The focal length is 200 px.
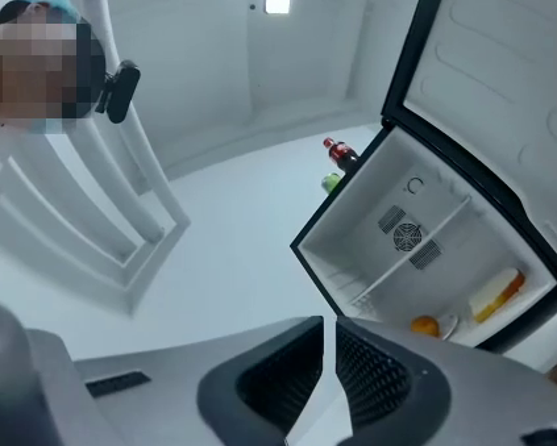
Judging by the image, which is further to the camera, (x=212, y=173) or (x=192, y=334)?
(x=212, y=173)

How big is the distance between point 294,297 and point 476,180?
3.063 ft

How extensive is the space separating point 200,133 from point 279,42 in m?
1.266

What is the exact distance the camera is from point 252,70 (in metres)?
1.848

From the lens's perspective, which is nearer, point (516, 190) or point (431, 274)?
point (516, 190)

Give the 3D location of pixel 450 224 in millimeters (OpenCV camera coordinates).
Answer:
(439, 3, 389)

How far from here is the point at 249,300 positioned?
1.013 metres

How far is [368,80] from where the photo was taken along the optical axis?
2150 millimetres

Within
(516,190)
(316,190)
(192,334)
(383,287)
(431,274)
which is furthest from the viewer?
(316,190)

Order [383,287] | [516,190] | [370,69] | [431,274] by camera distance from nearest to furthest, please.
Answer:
[516,190]
[431,274]
[383,287]
[370,69]

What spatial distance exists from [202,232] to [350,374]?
134.7 centimetres

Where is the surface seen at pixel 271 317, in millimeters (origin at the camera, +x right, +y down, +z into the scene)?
(-47, 464, 944)

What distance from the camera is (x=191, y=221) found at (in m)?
1.389

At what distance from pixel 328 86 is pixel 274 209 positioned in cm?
207.8

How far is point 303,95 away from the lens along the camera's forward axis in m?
2.298

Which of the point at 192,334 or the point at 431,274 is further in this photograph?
the point at 192,334

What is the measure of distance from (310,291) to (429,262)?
26.10 inches

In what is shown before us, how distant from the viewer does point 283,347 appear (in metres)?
0.076

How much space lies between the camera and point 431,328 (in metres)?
0.326

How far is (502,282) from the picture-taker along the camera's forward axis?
0.231m

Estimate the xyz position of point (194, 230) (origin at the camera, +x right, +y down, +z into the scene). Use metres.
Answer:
(-0.559, 0.050, 1.333)

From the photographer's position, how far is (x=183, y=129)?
199.2 cm

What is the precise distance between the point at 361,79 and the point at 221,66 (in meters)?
1.821
